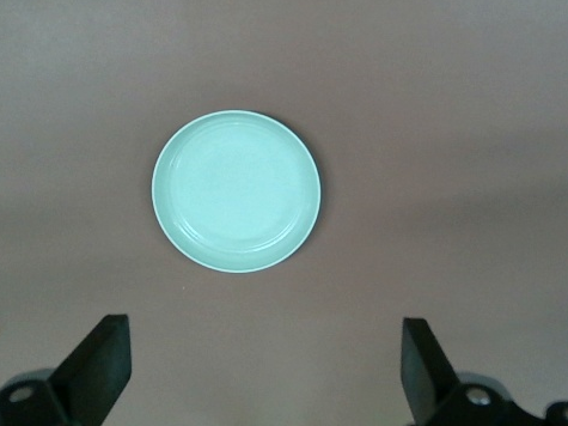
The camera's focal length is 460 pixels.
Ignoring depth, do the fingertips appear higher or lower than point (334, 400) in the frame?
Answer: higher
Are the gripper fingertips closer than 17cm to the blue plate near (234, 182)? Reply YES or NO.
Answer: NO
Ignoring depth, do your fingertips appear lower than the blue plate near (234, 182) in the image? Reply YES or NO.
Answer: YES
